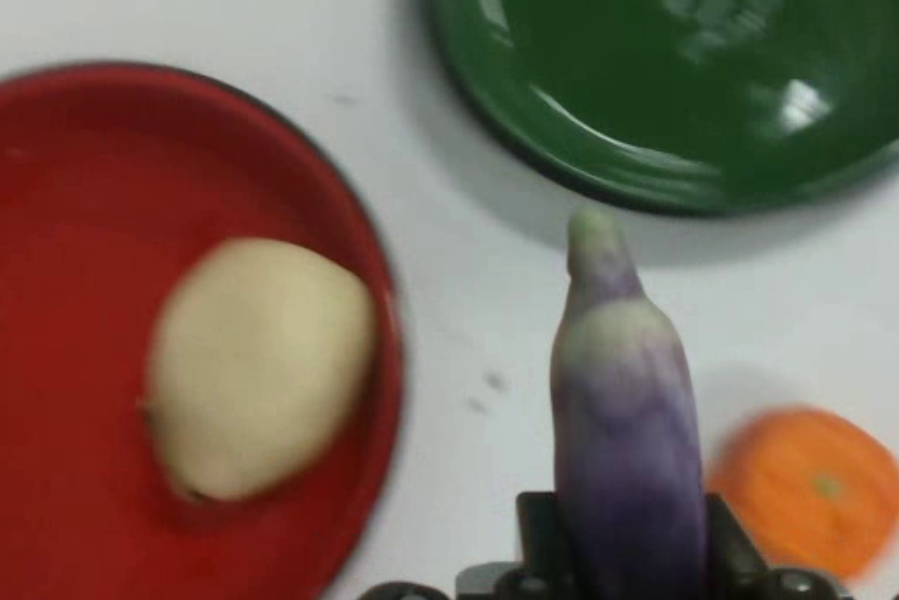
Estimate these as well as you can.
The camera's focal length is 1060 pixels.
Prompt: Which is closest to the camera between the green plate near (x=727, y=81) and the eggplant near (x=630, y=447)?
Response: the eggplant

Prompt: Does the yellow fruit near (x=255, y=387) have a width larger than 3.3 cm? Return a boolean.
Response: true

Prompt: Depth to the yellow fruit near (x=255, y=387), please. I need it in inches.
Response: 13.7 in

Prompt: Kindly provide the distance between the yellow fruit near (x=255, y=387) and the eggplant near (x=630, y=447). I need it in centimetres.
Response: 22.1 cm

